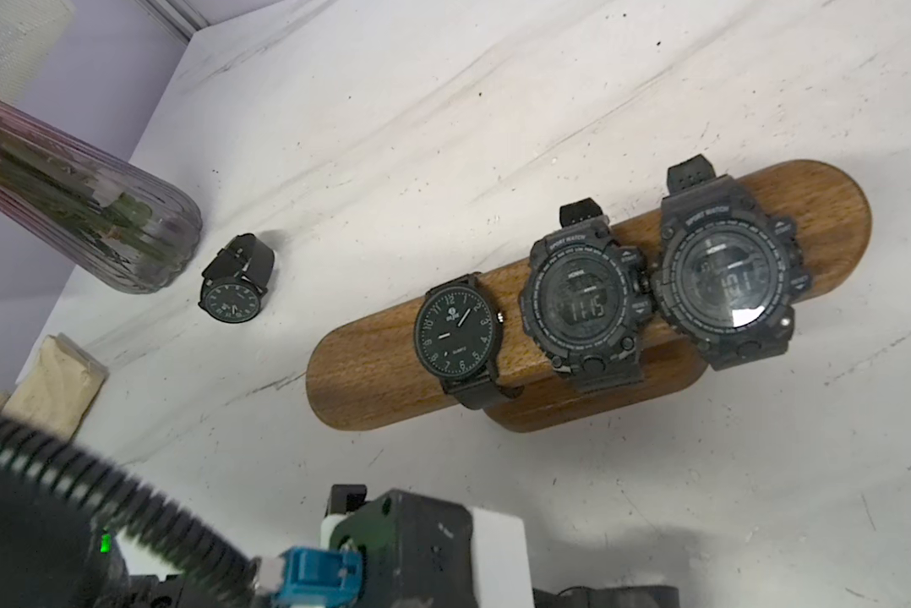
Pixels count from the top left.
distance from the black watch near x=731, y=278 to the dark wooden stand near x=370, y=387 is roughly 0.17 metres
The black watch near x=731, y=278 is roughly 0.05 metres across.
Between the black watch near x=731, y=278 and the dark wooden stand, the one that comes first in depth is the black watch.
